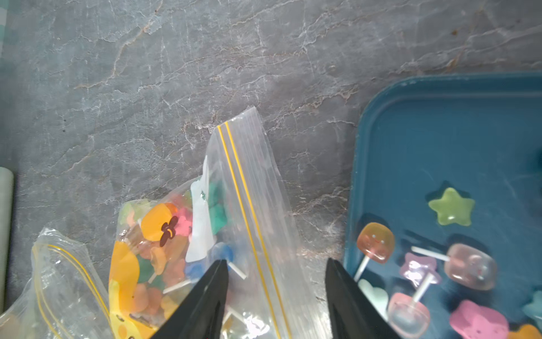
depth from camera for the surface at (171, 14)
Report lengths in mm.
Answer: 209 mm
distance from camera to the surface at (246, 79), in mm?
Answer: 176 mm
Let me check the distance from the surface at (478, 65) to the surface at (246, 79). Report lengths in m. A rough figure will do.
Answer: 0.17 m
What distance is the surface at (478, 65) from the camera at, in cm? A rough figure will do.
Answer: 13 cm
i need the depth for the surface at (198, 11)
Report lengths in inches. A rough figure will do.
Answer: 8 in
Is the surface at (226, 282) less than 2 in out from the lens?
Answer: No
